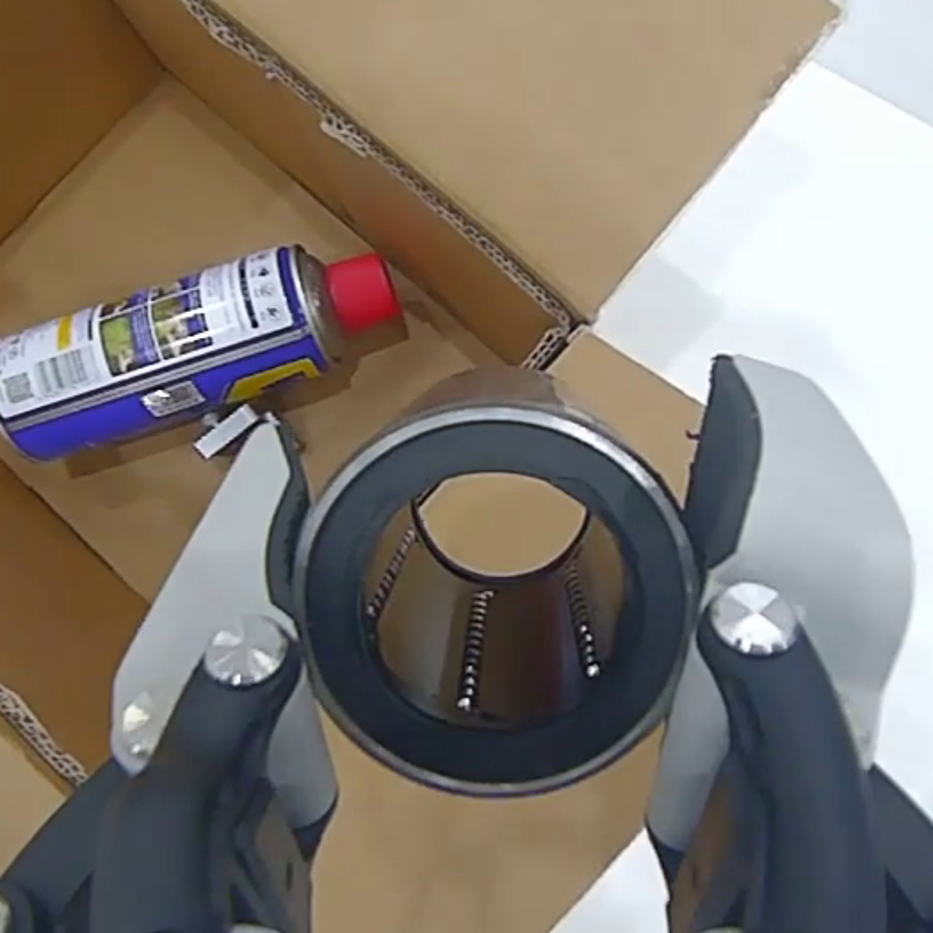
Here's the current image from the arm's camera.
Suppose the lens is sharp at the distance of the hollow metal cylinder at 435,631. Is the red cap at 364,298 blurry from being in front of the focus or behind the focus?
behind the focus

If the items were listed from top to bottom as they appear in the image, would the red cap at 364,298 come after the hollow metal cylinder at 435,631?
no

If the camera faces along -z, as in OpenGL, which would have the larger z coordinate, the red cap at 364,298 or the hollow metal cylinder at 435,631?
the hollow metal cylinder

